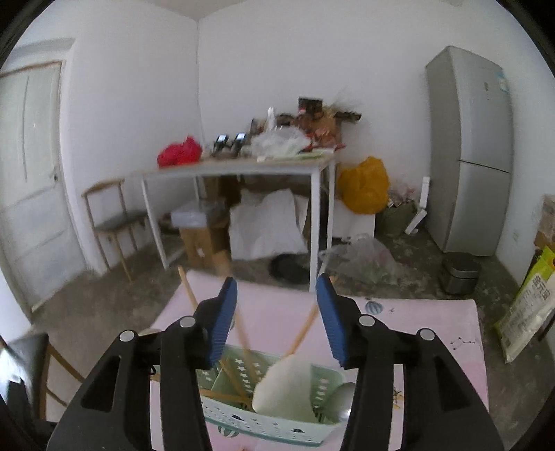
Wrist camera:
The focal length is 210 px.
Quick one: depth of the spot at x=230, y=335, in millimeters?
Seen from the camera, the spot at x=230, y=335 lies at a depth of 359 mm.
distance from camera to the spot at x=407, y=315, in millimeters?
The spot at x=407, y=315 appears at a camera distance of 353 mm.
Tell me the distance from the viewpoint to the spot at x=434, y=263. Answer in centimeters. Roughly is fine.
From the lens, the spot at x=434, y=263 is about 122 cm away.
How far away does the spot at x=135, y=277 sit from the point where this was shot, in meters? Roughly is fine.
From where the picture was taken, the spot at x=135, y=277 is about 1.31 m away.
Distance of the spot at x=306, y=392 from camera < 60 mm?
Nope.
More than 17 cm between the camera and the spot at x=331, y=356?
Yep.
